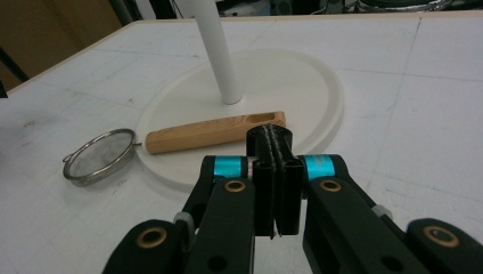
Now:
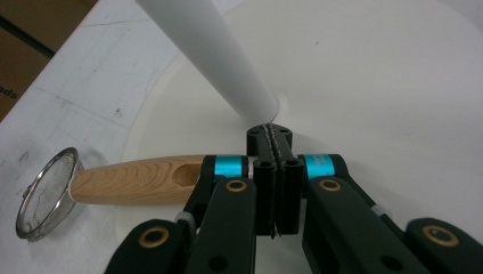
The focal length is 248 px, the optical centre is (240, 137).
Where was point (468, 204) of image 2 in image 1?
[306, 123]
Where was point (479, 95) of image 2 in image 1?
[317, 95]
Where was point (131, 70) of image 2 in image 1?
[143, 79]
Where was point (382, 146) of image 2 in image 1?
[282, 109]
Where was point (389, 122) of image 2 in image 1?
[286, 102]
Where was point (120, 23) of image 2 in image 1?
[133, 52]
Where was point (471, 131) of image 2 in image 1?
[312, 104]
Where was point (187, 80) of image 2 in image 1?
[191, 84]
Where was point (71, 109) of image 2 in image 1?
[83, 97]
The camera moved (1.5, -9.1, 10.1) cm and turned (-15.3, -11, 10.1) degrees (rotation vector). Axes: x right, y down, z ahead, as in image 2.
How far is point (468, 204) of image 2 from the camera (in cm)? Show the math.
Same point in image 1: (306, 123)
Lens distortion: small
Without the rotation = (306, 123) rotated by (15.3, 11, -10.1) degrees = (356, 32)
Shift in y = 32 - 204 = -172 px
Pixels from centre = 32 - 137 = -105 px
Depth = (focal length * move down - pixels from centre * move ahead) / shift = (248 * (-9.1) - (-105) * 10.1) / (-172) = (-2256.8 - (-1060.5)) / (-172) = -1196.3 / (-172) = 7.0 cm
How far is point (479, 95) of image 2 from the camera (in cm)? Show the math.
Same point in image 1: (317, 95)
Lens distortion: small
Without the rotation = (317, 95) rotated by (15.3, 11, -10.1) degrees = (367, -6)
Shift in x = 367 - 479 = -112 px
Pixels from centre = 367 - 240 = 127 px
Depth = (focal length * move right - pixels from centre * move ahead) / shift = (248 * 1.5 - 127 * 10.1) / (-112) = (372 - 1282.7) / (-112) = -910.7 / (-112) = 8.1 cm
